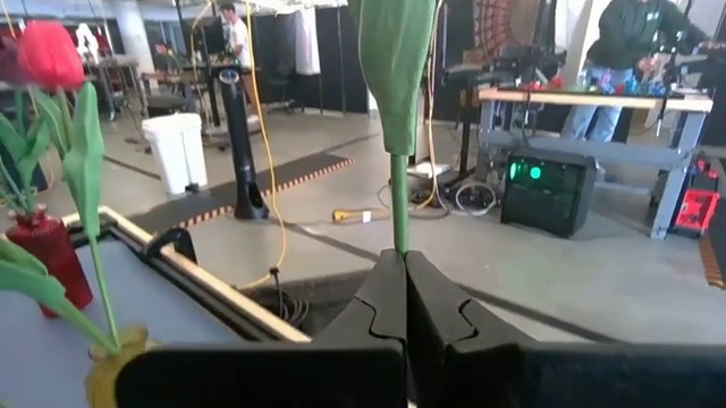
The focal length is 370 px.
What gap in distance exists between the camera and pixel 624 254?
2177 millimetres

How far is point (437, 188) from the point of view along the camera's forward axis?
294.3 centimetres

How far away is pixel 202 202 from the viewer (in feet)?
9.716

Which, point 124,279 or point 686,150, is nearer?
point 124,279

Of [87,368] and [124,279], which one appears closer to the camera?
[87,368]

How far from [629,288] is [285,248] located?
192.3 cm

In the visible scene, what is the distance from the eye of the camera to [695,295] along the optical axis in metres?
1.813

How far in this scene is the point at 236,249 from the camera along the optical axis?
7.502ft

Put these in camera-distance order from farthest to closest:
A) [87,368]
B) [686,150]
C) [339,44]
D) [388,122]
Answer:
[339,44] > [686,150] > [87,368] > [388,122]

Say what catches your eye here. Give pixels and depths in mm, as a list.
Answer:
- green stem [399,210]: 110 mm

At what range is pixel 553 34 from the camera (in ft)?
9.170

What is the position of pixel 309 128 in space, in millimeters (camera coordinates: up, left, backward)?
(1108, 844, -5239)

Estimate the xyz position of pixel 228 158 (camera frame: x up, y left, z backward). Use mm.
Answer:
(533, 1548, -4053)

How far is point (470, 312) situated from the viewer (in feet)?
0.223

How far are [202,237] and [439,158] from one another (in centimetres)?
210.7

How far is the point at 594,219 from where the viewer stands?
8.529ft

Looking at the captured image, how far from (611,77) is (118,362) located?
2880 mm

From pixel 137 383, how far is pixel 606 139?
2888 mm
